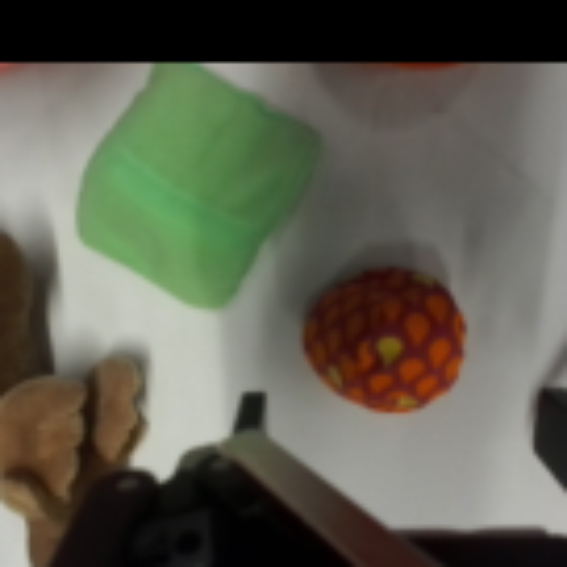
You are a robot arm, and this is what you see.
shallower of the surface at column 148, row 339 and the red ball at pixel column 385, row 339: the red ball at pixel column 385, row 339
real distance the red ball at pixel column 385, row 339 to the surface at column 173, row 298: 11.6 centimeters
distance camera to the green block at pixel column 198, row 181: 21.1 centimeters
